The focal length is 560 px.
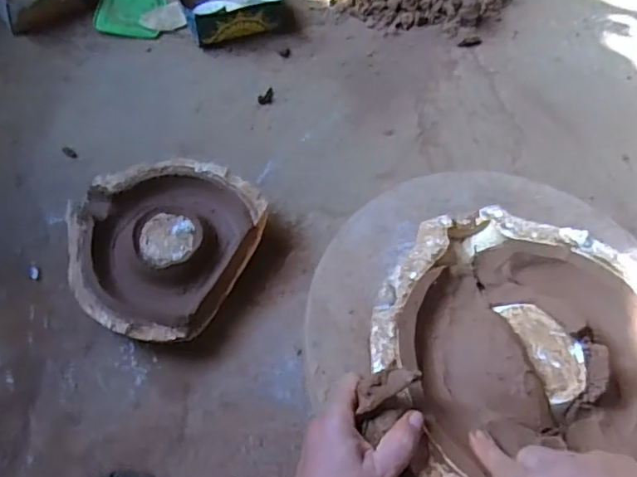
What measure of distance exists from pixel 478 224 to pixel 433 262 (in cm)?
7.4

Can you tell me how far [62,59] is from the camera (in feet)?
3.546

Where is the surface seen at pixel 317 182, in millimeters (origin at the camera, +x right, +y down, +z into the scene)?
(-2, -101, 1004)

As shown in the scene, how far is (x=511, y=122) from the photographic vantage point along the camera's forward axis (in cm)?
110.6

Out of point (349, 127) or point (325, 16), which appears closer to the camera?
point (349, 127)

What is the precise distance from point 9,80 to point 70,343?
22.09 inches

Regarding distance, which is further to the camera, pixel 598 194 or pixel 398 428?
pixel 598 194

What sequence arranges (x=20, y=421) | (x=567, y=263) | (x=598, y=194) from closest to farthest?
(x=567, y=263) < (x=20, y=421) < (x=598, y=194)

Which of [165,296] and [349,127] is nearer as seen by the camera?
[165,296]

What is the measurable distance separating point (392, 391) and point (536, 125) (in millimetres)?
833

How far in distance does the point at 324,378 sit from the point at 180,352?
1.170 ft

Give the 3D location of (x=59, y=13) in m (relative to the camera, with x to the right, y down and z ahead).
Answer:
(-0.518, -0.450, 1.115)

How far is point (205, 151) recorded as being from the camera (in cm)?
100.6

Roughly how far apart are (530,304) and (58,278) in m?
0.687

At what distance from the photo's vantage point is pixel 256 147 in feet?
3.331

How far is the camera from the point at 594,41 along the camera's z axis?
126.0 cm

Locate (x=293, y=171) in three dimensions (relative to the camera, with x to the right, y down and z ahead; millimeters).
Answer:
(-45, -120, 1005)

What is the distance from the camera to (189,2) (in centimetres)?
116.5

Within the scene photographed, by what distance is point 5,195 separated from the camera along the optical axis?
91.4 centimetres

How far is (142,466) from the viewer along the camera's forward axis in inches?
28.58

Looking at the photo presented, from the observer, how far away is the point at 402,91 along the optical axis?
1119mm

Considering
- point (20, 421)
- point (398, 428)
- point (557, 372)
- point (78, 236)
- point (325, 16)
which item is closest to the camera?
point (398, 428)

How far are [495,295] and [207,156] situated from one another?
610mm
